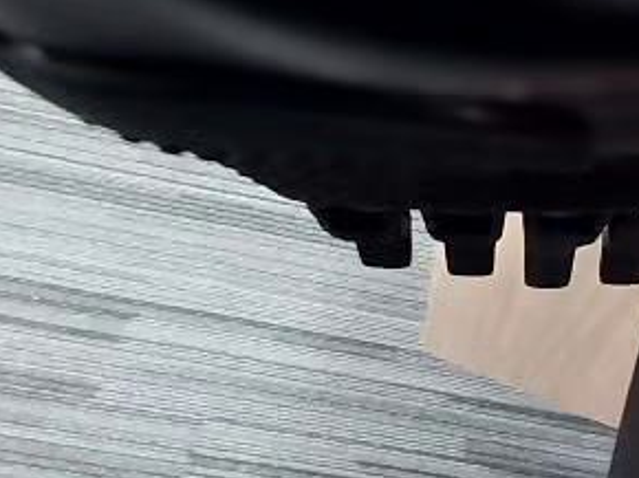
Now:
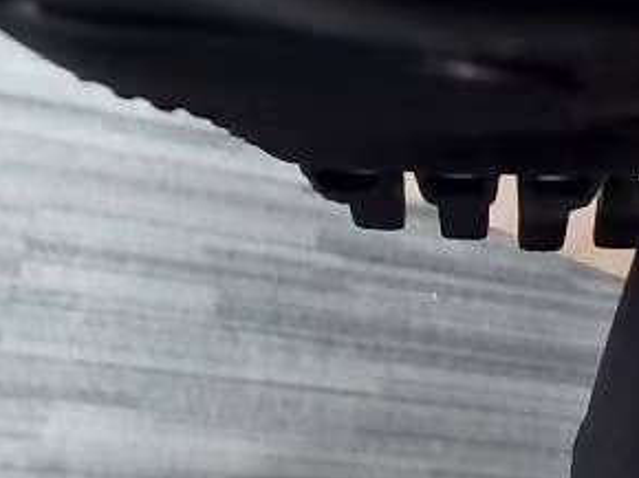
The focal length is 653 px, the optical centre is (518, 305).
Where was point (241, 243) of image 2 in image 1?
[391, 456]
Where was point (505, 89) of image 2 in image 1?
on the gripper
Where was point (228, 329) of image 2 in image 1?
out of view
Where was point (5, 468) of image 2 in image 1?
out of view
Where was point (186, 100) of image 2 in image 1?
on the gripper
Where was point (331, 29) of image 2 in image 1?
on the gripper
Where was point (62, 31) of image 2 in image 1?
on the gripper
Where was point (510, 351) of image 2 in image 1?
out of view
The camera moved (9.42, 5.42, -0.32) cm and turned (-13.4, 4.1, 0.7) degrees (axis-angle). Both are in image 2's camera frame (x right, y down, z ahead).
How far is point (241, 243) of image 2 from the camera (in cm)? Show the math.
Same point in image 1: (391, 456)
Lens distortion: small
Corrected for the turn = (391, 456) rotated by (13.4, -4.1, -0.7) degrees = (346, 304)
Disparity in x = 346 - 241 = 105 px
Pixels from centre = 346 - 518 = -172 px
Depth = (focal length · move right - pixels from centre · move ahead) / disparity = (653 · 9.42 - (-172) · (-0.32)) / 105 = (6151.26 - 55.04) / 105 = 6096.22 / 105 = 58.1 cm
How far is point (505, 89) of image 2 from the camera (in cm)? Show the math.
Same point in image 1: it moves with the camera, so can't triangulate
Depth ≈ 5.2 cm
